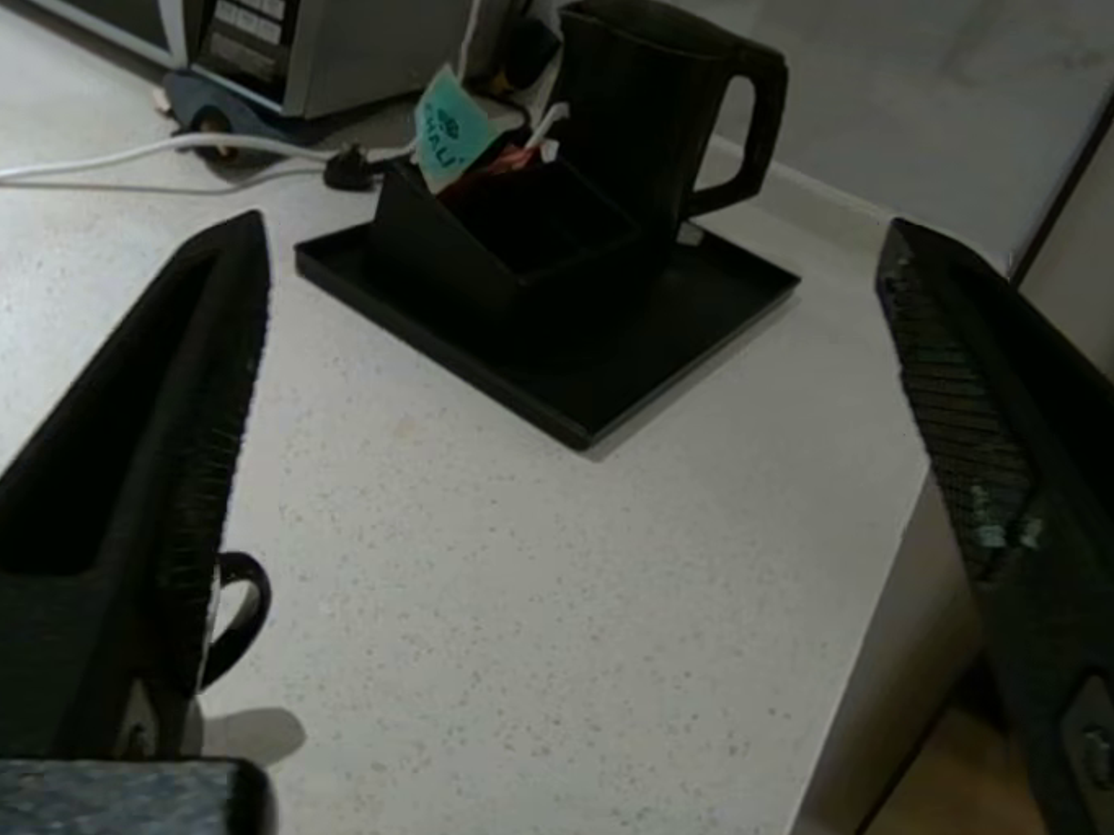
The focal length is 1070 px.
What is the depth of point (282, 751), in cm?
40.4
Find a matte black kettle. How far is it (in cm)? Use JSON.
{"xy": [651, 64], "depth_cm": 75.0}
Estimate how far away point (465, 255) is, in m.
0.657
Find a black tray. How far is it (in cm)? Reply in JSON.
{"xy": [586, 377], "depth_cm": 67.4}
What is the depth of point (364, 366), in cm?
63.6
